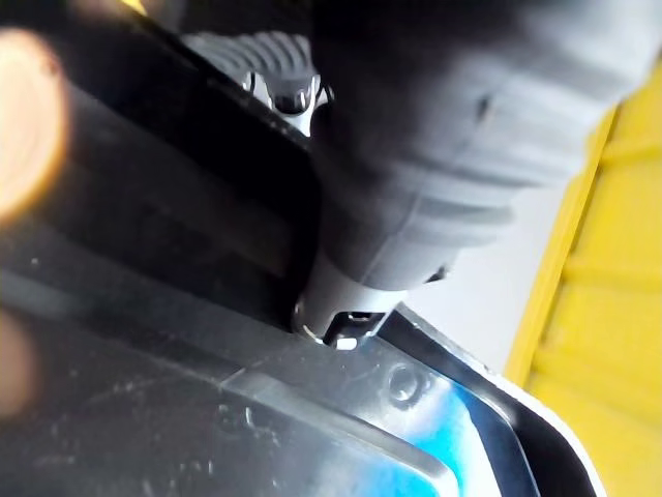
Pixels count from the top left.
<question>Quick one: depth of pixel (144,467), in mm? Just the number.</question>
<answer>102</answer>
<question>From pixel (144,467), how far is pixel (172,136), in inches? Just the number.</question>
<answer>4.1</answer>
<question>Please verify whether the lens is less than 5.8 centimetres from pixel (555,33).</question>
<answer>Yes</answer>
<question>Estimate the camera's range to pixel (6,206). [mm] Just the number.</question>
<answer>82</answer>
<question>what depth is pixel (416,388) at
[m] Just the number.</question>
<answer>0.123</answer>
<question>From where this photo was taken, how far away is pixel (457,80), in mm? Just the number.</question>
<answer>50</answer>
